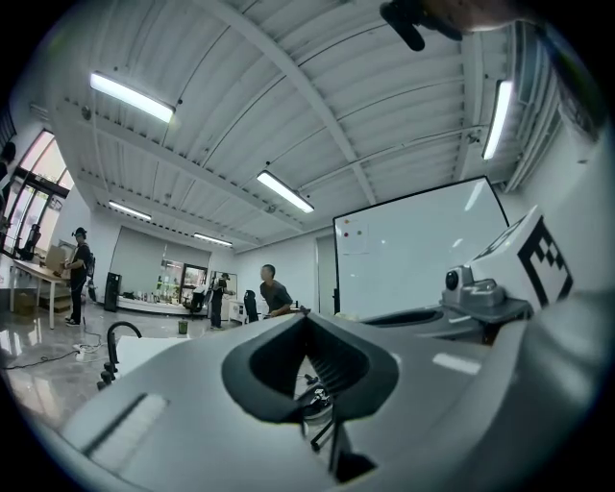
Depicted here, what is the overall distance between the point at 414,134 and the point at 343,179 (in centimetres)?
112.3

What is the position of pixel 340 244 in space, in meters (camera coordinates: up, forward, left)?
(0.014, 0.948, -0.226)

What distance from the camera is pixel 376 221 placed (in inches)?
33.00

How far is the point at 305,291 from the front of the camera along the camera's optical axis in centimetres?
326.3

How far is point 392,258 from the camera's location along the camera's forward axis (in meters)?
0.734

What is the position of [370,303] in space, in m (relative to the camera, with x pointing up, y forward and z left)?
(-0.317, 0.742, -0.356)

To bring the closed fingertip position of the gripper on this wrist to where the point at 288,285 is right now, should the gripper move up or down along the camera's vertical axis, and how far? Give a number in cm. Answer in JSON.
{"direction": "down", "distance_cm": 92.9}

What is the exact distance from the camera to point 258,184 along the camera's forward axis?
209.0cm

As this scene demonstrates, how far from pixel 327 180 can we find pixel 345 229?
4.616ft

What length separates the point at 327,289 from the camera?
3.055m

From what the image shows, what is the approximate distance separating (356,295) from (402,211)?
56.6 cm

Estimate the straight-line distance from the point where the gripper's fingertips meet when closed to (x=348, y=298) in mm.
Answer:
795

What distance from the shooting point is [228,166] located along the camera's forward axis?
1.715 m

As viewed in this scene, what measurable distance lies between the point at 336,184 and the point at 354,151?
0.615m

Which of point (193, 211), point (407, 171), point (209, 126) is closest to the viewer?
point (209, 126)

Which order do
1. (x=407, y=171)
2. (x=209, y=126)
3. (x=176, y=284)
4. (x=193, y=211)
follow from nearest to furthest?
(x=209, y=126) < (x=407, y=171) < (x=193, y=211) < (x=176, y=284)

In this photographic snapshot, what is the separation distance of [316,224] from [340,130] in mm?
2146

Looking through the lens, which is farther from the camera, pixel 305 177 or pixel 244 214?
pixel 244 214

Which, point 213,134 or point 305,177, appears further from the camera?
point 305,177

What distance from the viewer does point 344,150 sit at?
4.485 ft

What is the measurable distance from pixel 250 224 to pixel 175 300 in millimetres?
3309

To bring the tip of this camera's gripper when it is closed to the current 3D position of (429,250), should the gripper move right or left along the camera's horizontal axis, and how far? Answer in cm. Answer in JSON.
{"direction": "right", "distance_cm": 63.0}

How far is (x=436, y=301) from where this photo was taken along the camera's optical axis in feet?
1.791

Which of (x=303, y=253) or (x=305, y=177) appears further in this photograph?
(x=303, y=253)

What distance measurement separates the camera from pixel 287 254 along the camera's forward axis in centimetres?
380.4

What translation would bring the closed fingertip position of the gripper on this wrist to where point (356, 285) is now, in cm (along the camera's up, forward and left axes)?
(-17.9, 70.4, -28.8)

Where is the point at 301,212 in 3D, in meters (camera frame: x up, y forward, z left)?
(0.701, 2.943, 0.114)
